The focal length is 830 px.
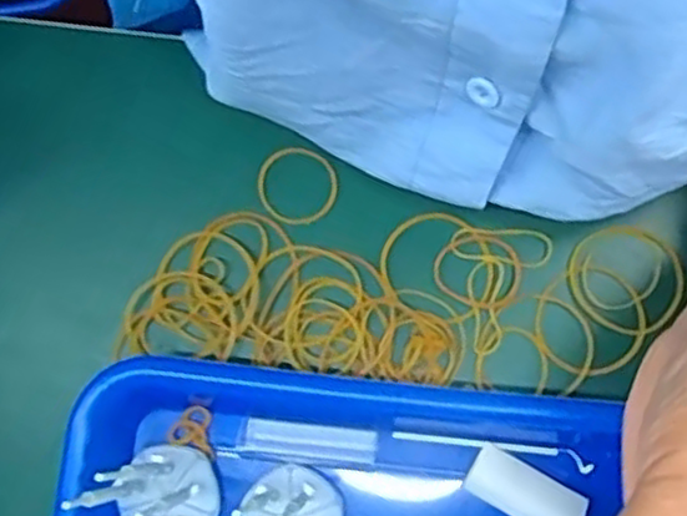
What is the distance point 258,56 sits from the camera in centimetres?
27.7

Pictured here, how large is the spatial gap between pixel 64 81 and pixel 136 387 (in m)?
0.145

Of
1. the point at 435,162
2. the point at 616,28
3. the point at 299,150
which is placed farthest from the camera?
the point at 299,150

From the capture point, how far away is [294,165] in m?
0.354

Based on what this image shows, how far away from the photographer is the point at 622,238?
337mm

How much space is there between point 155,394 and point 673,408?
207 mm

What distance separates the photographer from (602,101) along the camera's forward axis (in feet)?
0.822

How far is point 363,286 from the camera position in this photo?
344 millimetres

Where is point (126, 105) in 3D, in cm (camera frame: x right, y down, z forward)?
(-9.6, -6.8, 37.3)

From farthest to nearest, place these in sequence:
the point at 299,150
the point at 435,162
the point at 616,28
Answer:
the point at 299,150 → the point at 435,162 → the point at 616,28

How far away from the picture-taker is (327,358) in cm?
34.0

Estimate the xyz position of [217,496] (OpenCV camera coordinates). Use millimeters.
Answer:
(-50, 94, 335)

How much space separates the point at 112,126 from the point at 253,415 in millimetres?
143

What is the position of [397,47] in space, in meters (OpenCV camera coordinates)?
(0.018, -0.070, 0.276)

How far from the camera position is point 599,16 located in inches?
9.03

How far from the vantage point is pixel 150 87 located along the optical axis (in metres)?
0.370

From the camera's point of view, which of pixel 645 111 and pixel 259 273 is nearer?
pixel 645 111

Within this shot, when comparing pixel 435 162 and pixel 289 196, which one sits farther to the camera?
pixel 289 196

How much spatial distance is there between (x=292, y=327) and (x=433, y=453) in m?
0.076

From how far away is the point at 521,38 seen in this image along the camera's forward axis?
24.6cm

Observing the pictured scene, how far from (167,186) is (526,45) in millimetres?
179

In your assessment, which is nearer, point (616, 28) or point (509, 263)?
point (616, 28)

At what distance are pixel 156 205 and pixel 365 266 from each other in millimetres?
96
